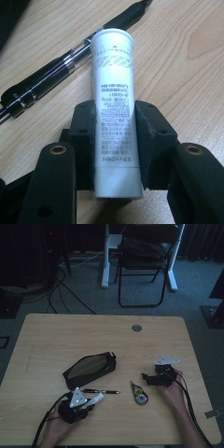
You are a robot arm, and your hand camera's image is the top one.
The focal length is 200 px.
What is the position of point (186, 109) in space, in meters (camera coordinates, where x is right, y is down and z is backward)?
(0.045, -0.001, -0.125)

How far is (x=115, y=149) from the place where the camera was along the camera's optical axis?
0.086m

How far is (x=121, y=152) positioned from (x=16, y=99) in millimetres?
65

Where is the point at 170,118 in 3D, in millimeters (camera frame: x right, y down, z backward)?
(34, 4, -121)

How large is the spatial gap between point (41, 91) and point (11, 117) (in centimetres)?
2.2

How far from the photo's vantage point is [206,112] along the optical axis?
0.126 meters

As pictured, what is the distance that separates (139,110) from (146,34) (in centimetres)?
8.8

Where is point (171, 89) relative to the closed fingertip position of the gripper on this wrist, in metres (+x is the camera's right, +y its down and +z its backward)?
(0.037, -0.022, -0.018)

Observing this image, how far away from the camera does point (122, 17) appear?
0.487 feet

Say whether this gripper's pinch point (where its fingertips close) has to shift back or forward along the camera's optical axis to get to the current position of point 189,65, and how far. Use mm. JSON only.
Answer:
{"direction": "forward", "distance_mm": 29}

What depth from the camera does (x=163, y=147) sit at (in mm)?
74

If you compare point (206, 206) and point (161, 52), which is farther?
point (161, 52)

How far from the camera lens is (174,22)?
6.44 inches

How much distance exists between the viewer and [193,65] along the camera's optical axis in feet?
0.471

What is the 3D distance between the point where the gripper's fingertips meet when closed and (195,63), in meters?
0.076

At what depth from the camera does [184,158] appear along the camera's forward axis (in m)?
0.069

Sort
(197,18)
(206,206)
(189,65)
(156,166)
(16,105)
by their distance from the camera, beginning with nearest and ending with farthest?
(206,206)
(156,166)
(16,105)
(189,65)
(197,18)

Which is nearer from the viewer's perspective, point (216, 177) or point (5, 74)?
point (216, 177)

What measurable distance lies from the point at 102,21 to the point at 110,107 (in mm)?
96

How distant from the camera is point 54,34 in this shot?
0.484 ft

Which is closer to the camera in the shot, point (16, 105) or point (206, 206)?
point (206, 206)

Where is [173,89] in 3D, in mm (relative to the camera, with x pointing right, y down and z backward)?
(38, -14, -132)

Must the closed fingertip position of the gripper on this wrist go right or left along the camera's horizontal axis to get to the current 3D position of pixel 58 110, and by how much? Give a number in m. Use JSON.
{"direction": "left", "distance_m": 0.032}

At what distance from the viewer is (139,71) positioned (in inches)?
5.37

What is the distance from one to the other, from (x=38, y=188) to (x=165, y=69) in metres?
0.113

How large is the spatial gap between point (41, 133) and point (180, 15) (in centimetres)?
14.3

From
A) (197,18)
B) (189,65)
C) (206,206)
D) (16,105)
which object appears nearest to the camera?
(206,206)
